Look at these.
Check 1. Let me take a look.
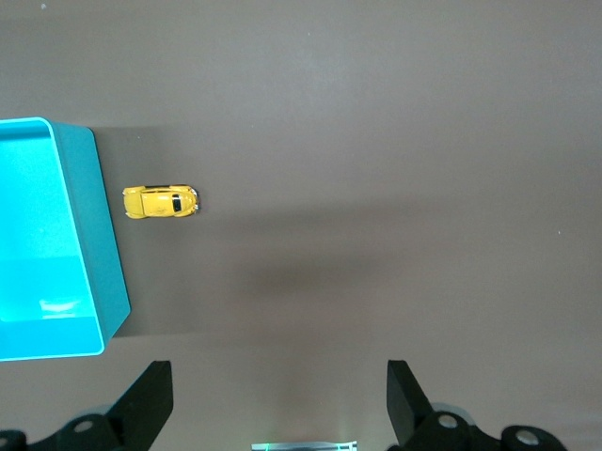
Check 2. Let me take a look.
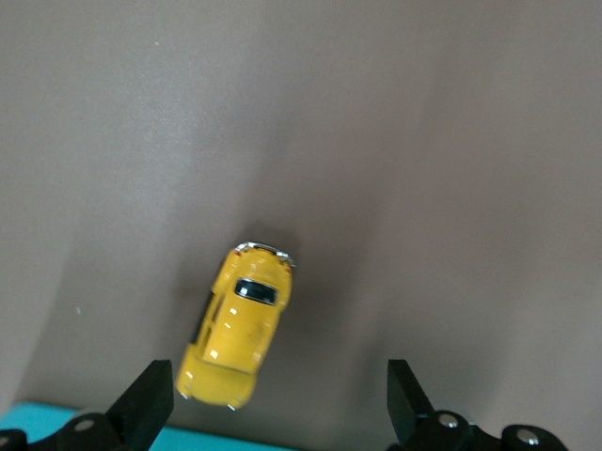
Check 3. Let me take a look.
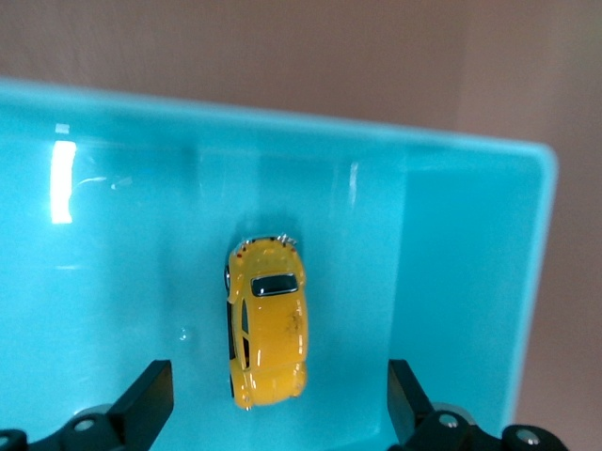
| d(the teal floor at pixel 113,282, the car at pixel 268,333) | 9 centimetres |
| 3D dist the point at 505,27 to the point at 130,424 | 33 centimetres |
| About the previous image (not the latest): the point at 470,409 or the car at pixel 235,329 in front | the car at pixel 235,329 |
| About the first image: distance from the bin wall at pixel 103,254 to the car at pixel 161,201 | 11 centimetres |
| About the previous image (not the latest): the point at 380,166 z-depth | 25 centimetres |
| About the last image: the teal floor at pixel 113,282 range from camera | 20 centimetres |
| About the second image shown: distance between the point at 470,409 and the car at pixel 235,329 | 22 centimetres |
